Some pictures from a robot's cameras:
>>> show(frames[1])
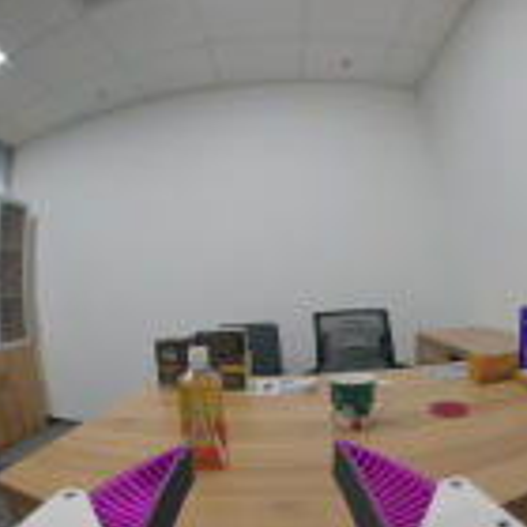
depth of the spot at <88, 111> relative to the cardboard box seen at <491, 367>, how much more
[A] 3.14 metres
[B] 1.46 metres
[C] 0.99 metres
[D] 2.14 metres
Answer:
[B] 1.46 metres
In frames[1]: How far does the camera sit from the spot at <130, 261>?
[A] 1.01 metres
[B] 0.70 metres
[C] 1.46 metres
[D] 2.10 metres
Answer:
[D] 2.10 metres
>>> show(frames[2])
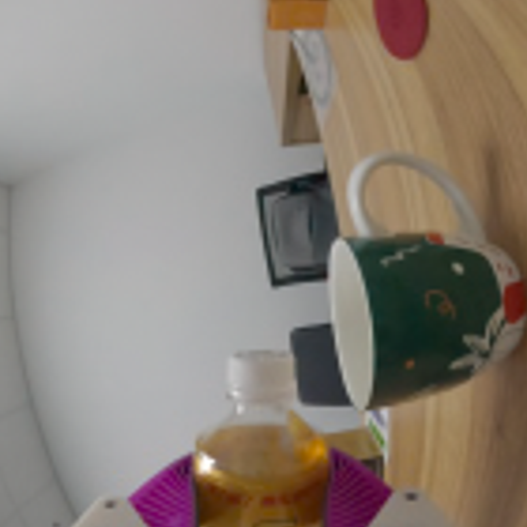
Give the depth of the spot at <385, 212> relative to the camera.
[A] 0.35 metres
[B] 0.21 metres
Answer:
[A] 0.35 metres
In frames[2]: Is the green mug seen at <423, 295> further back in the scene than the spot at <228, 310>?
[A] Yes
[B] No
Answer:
[B] No
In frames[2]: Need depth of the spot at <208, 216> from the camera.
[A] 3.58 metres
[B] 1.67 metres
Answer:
[B] 1.67 metres
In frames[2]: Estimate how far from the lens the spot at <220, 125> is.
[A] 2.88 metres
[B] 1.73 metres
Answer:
[B] 1.73 metres
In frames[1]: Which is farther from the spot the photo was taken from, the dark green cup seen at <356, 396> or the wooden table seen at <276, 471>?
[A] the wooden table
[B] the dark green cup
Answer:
[B] the dark green cup
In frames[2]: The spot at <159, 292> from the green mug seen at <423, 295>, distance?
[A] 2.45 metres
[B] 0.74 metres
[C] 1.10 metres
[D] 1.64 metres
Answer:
[D] 1.64 metres
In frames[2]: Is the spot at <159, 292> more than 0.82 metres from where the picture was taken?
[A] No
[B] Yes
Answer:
[B] Yes
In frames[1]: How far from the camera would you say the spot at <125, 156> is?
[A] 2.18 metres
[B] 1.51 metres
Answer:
[A] 2.18 metres
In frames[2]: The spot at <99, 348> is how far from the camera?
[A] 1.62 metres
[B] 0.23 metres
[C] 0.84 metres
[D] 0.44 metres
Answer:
[A] 1.62 metres
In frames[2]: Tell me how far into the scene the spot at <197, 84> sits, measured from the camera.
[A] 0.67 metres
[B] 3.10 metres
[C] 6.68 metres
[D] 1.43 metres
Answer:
[D] 1.43 metres
